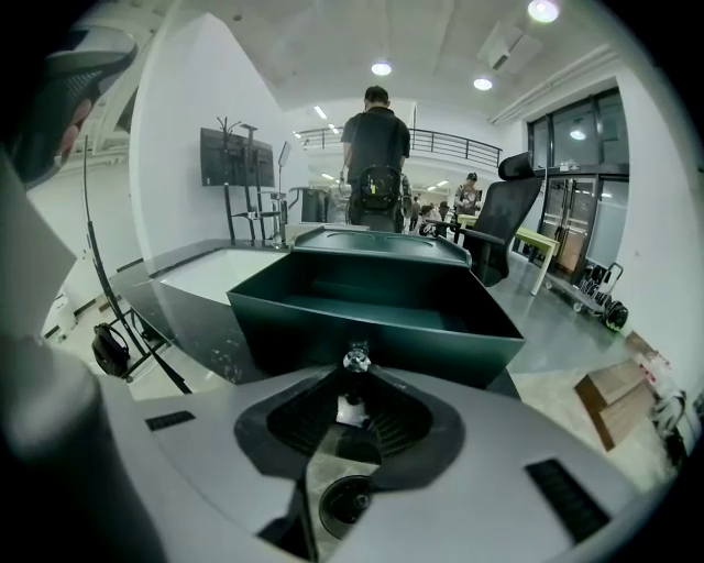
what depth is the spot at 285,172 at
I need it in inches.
100.8 inches

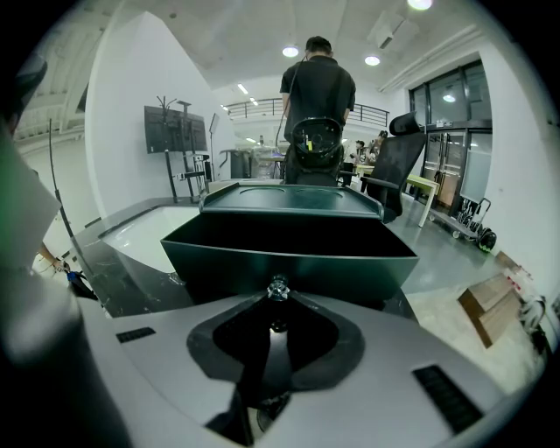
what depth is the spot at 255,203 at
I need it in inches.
6.0 inches

